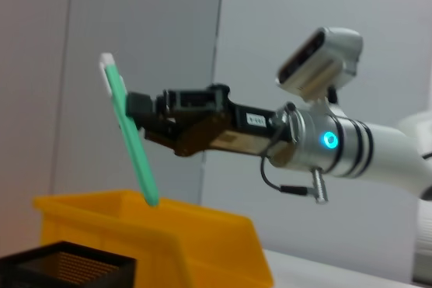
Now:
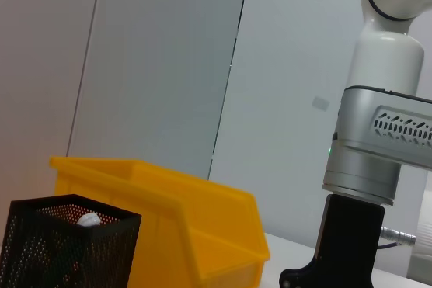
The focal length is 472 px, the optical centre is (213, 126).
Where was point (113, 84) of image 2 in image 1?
[95, 113]
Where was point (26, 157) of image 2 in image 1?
[9, 199]
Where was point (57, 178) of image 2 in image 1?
[44, 221]
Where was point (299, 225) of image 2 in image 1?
[297, 238]
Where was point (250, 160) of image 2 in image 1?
[242, 175]
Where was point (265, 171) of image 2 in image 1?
[258, 186]
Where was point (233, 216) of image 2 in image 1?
[232, 243]
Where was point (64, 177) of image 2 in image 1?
[50, 219]
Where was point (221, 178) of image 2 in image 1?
[213, 196]
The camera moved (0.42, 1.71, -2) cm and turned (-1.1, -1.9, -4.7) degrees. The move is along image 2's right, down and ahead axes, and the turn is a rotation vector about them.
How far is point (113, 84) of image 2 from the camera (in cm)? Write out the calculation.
Same point in image 1: (95, 113)
Lens distortion: small
With the camera's turn undone = (95, 113) rotated by (1.1, 1.9, 4.7) degrees = (113, 95)
Disparity in y = 95 - 84 = 11 px
Pixels from centre = 95 - 126 = -31 px
Depth = (focal length × move down - pixels from centre × move ahead) / disparity = (472 × 1.71 - (-31) × (-2)) / 11 = (807.12 - 62) / 11 = 745.12 / 11 = 67.7 cm
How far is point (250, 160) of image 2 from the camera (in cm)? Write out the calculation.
Same point in image 1: (242, 175)
Lens distortion: small
With the camera's turn undone = (242, 175) rotated by (1.1, 1.9, 4.7) degrees = (254, 169)
Disparity in y = 169 - 160 = 9 px, too small to triangulate
Depth ≈ 95.6 cm
